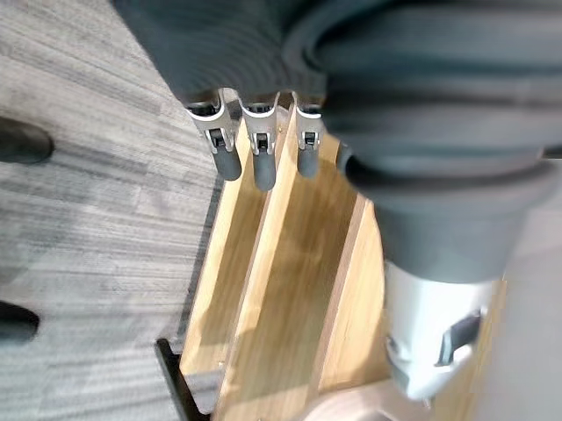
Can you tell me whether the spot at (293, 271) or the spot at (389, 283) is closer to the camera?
the spot at (389, 283)

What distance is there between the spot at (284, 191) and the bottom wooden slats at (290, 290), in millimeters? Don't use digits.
one hundred fifty-three millimetres

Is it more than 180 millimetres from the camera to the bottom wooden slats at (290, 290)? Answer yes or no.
yes

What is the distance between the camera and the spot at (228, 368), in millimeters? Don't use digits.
three hundred eighty-two millimetres

